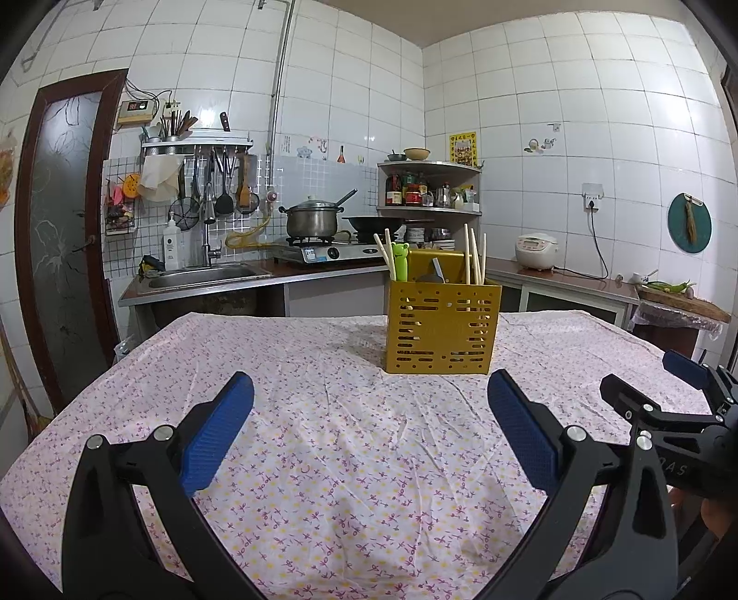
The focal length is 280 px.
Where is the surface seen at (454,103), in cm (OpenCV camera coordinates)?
(68.6, -152.6, 182.8)

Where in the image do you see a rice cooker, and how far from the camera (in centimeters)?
(536, 251), 129.7 centimeters

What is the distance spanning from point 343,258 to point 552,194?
1375mm

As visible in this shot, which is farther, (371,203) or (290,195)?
(371,203)

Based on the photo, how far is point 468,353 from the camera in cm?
37.2

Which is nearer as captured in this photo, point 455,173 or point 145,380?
point 145,380

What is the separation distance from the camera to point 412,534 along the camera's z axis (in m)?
0.145

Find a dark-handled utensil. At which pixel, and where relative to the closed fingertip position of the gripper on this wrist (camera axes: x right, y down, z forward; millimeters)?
[437, 272], offset (102, -68, 280)

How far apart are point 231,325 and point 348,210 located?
4.739 feet

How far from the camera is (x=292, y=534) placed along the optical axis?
5.40 inches

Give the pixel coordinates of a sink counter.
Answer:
(203, 276)

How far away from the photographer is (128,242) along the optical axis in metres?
1.000

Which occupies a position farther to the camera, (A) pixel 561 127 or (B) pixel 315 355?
(A) pixel 561 127

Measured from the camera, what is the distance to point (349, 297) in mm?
1293

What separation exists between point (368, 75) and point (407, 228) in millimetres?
1235

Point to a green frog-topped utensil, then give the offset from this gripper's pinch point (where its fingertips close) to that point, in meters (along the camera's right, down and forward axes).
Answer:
[399,260], offset (0.038, -0.076, 0.210)

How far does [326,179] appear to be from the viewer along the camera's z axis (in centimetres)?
165.2

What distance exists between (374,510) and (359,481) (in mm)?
33

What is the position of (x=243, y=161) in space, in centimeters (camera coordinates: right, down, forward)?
(-64.1, -68.0, 124.8)

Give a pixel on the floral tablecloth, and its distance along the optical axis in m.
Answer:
(332, 416), 0.282 m

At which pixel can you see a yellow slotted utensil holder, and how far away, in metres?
(442, 327), 0.364 metres

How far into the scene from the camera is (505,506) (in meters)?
0.159

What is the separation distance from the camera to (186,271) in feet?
3.527
